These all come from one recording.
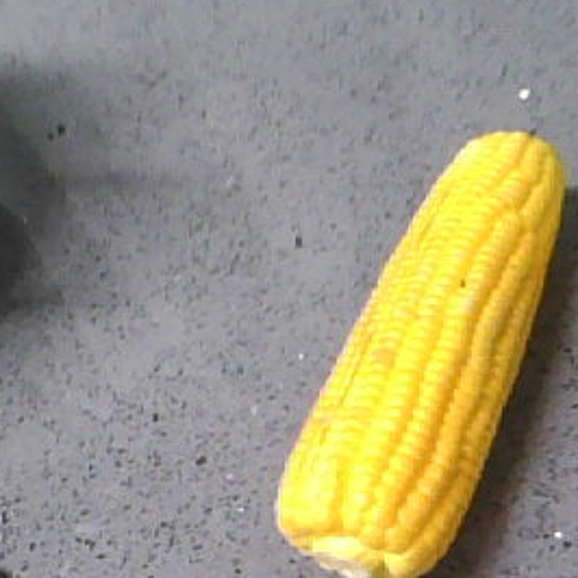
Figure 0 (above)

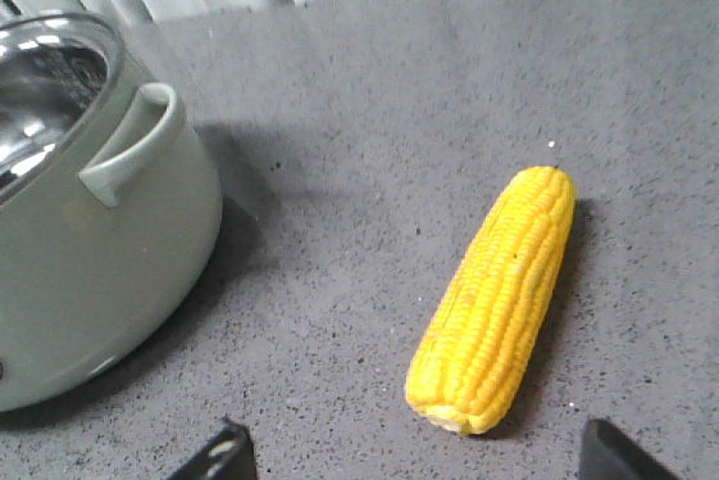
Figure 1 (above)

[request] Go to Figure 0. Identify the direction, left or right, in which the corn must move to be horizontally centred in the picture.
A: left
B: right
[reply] A
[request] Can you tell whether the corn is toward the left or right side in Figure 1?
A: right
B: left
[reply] A
